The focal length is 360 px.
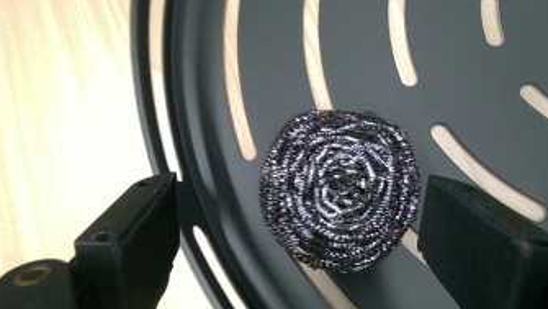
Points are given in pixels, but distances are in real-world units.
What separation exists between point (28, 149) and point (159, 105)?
77 millimetres

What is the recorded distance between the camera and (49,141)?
0.185m

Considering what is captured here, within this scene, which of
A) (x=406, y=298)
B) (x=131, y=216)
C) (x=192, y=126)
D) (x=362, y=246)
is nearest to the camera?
(x=131, y=216)

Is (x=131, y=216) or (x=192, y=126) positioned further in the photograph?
(x=192, y=126)

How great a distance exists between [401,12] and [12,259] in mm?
229

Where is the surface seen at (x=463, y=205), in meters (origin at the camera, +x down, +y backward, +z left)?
(0.012, -0.081, -0.043)

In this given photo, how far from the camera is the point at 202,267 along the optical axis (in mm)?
162

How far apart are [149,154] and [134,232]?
110 millimetres

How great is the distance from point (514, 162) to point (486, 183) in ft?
0.048

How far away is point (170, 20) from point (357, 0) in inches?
3.68

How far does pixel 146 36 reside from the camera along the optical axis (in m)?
0.185

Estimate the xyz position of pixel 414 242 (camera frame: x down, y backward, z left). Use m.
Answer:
(0.038, -0.151, -0.060)

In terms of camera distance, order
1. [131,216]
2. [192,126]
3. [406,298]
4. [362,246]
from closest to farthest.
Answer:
[131,216], [362,246], [406,298], [192,126]

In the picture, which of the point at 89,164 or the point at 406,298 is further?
the point at 89,164

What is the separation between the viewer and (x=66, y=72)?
19.1cm

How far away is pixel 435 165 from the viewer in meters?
0.155

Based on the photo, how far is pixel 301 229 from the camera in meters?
0.122

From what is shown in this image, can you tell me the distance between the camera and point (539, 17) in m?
0.160

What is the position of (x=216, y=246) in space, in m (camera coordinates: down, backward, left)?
(0.042, -0.162, 0.026)

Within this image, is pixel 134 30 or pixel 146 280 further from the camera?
pixel 134 30

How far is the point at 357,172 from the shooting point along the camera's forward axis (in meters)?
0.119

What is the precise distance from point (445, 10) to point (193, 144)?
0.133 metres

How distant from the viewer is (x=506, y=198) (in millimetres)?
149
